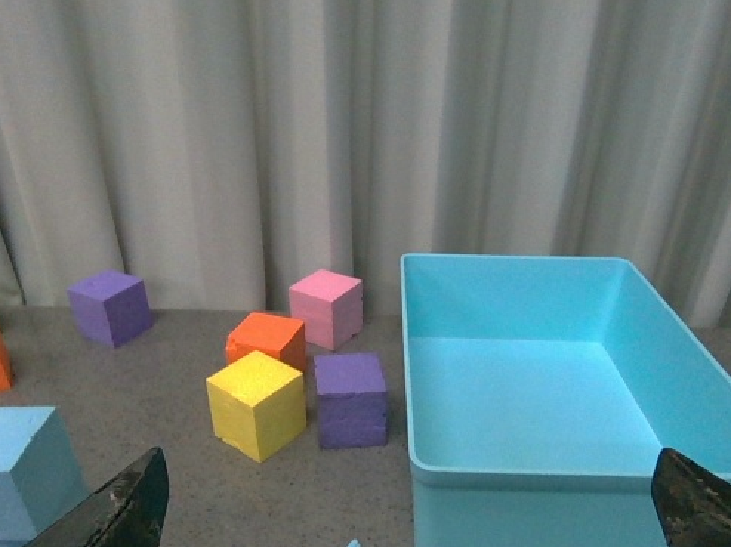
Which vertical line of a 3x3 composition grid lies closer to the yellow foam cube at pixel <255, 395>: left or right?
Answer: Left
After a top-bottom mirror of this image, would the turquoise plastic bin at pixel <554, 373> sit in the left or right half?
Answer: Right
When sorting by increasing size, is it an error if the yellow foam cube at pixel <255, 395> comes earlier than the turquoise plastic bin at pixel <554, 373>?
Answer: No
